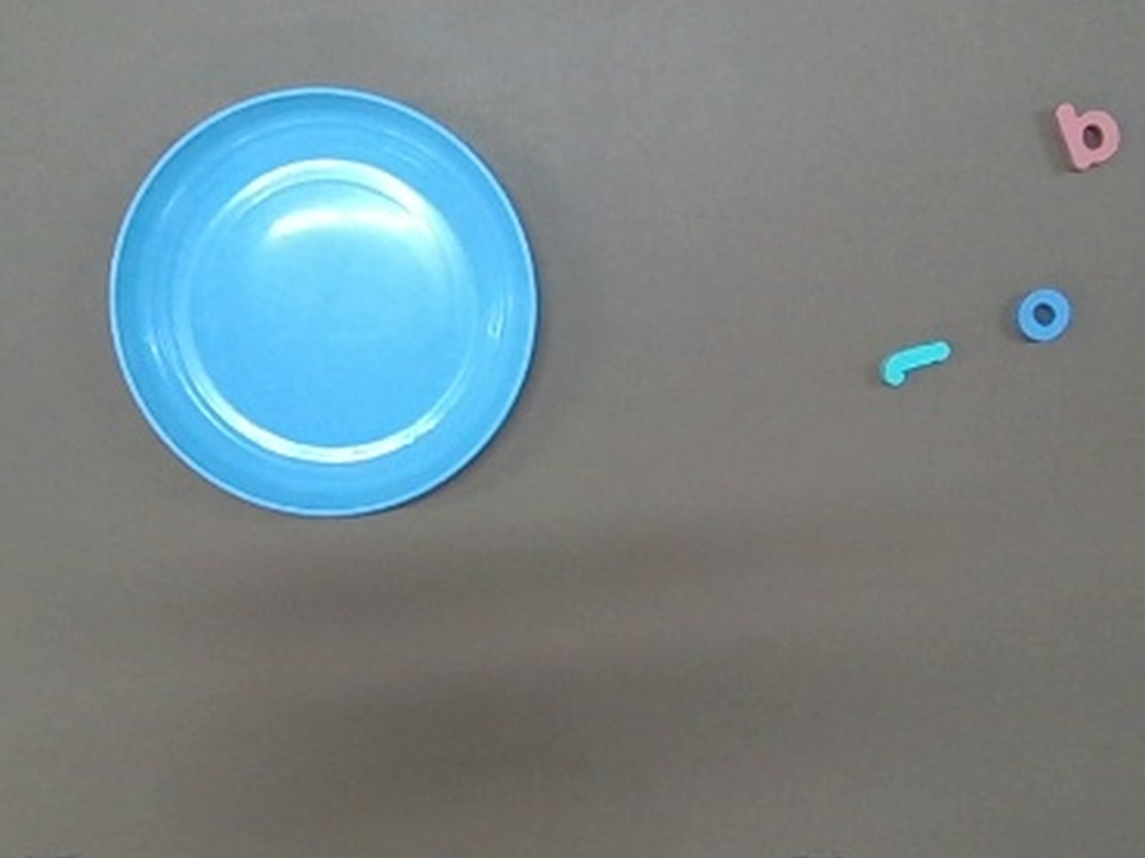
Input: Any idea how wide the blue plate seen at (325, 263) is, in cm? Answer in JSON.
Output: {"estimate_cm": 19.6}
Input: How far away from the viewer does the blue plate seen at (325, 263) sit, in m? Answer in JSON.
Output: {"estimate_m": 0.571}
